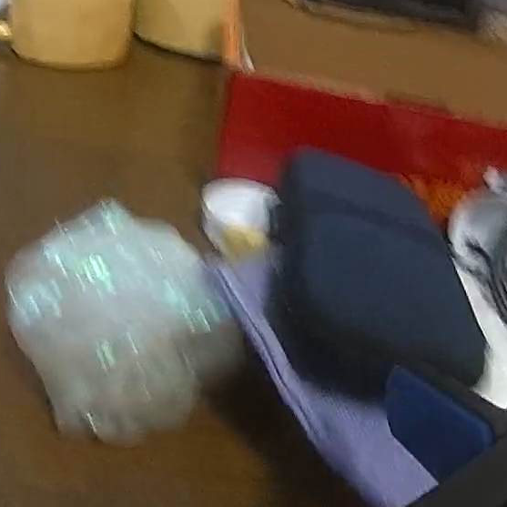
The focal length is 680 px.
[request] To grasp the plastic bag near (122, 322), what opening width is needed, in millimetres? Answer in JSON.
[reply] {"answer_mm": 56}
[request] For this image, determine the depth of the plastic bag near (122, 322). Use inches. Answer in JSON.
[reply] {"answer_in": 7.2}
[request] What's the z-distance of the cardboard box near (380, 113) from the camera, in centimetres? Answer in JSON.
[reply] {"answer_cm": 30.1}
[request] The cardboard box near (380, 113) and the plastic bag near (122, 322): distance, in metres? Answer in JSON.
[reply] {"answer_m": 0.178}
